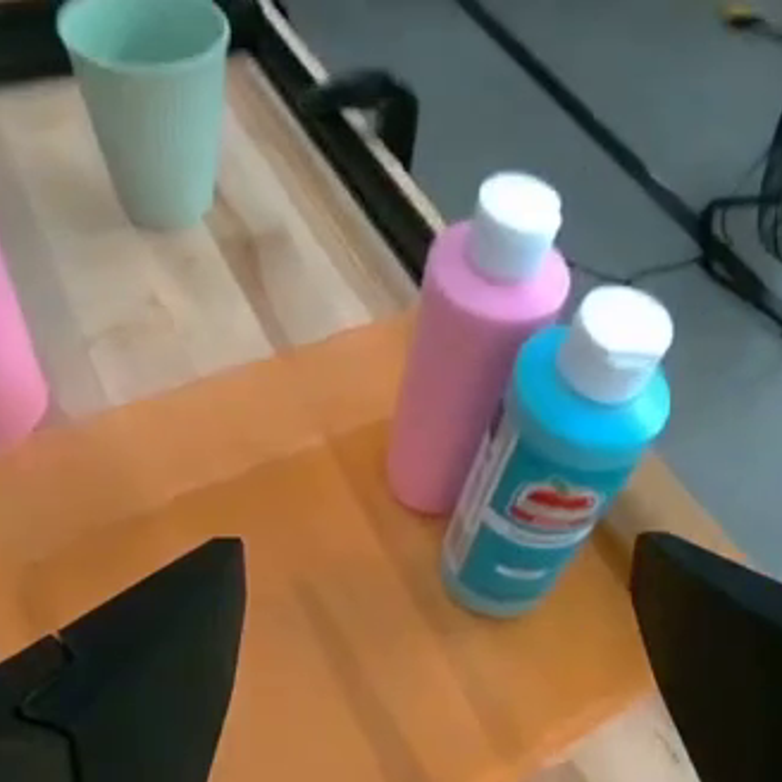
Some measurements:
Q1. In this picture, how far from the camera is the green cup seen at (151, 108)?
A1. 0.378 m

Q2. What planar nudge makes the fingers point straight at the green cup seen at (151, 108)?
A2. 0.124 m to the left; 0.071 m up

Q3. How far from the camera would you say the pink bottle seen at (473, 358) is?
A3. 0.267 m

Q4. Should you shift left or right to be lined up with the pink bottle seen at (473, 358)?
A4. Right

